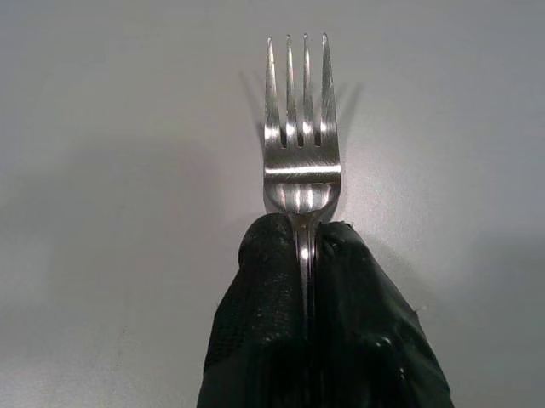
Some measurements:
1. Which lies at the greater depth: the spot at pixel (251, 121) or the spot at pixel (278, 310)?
The spot at pixel (251, 121) is the farther one.
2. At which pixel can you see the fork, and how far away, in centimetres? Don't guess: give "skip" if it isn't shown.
(305, 129), 12.0 centimeters
